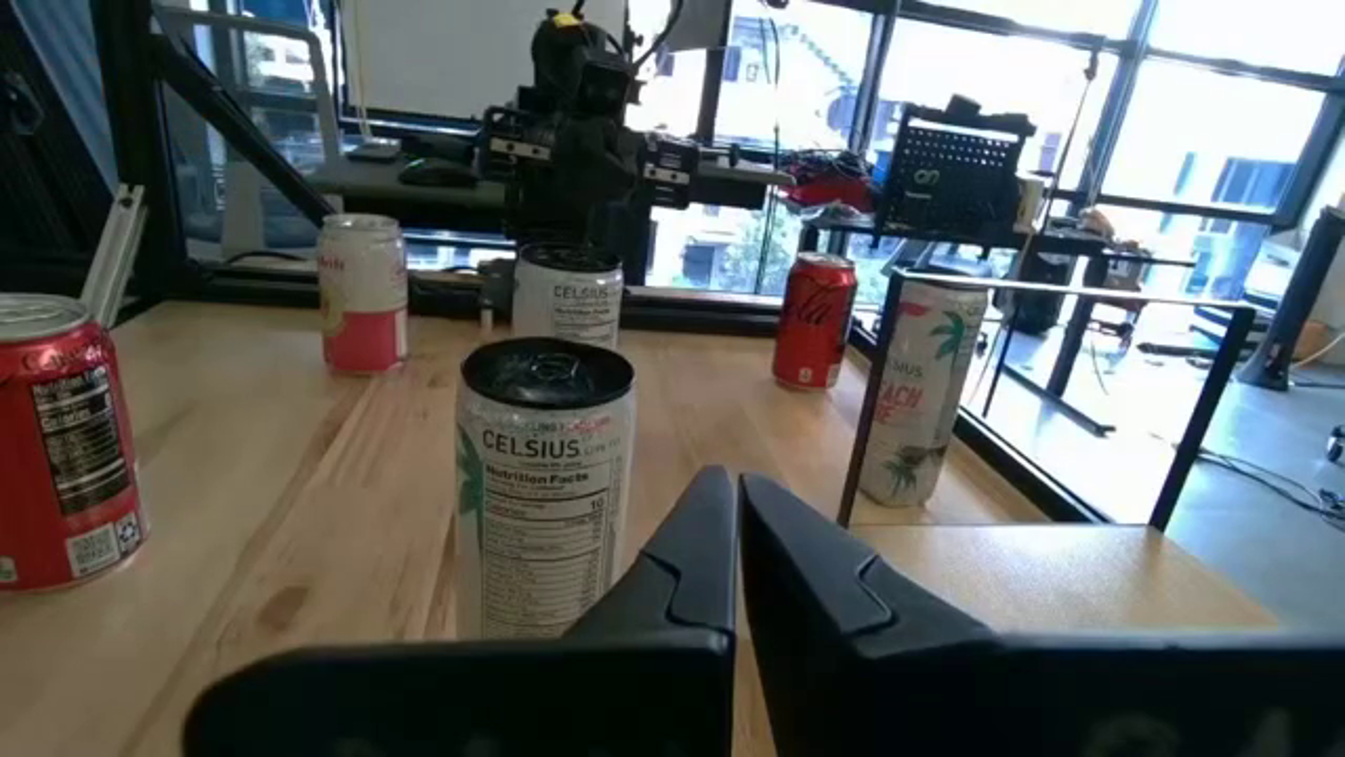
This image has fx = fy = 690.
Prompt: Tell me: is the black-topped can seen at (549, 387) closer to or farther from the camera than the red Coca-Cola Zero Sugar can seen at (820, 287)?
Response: closer

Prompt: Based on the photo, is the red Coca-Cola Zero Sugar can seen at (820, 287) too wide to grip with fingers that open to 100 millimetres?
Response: no

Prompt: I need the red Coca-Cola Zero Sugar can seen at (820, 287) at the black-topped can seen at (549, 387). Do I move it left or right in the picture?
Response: left

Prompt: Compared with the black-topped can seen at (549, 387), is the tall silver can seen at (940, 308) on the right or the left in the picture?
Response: right

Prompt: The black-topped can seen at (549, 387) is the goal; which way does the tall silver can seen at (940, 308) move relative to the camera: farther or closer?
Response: closer

